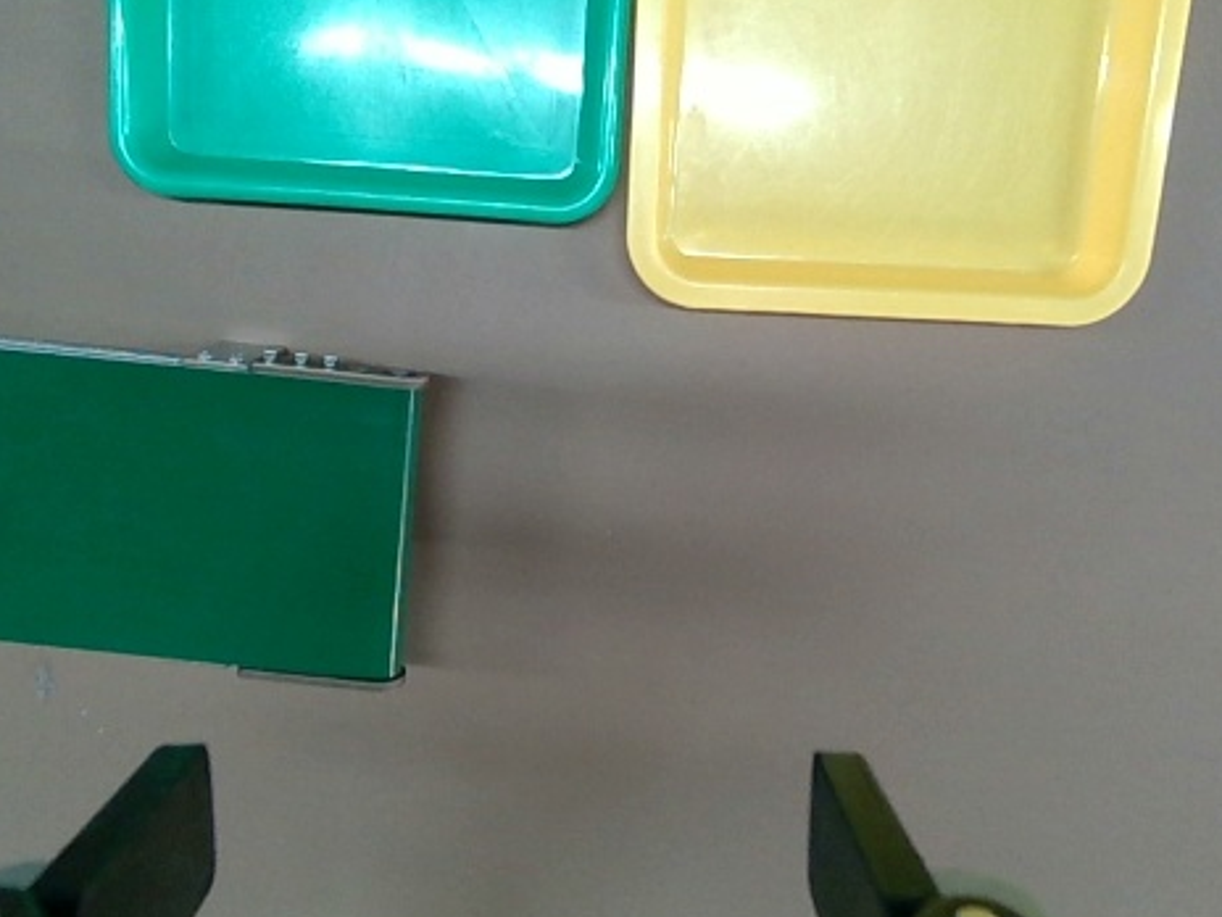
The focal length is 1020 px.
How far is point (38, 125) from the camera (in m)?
0.524
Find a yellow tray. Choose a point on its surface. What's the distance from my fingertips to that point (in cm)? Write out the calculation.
Where the fingertips would meet: pixel (521, 778), depth ≈ 16.4 cm
Yellow tray: pixel (912, 14), depth ≈ 51.0 cm
Ahead = object depth - fingertip depth = 51.0 - 16.4 = 34.6 cm
Right of the fingertips ≈ 17.4 cm
Down from the fingertips ≈ -25.8 cm
Total distance = sqrt(ahead^2 + right^2 + down^2) = sqrt(34.6^2 + 17.4^2 + (-25.8)^2) = 46.5 cm
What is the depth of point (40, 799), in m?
0.601
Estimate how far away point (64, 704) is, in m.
0.588
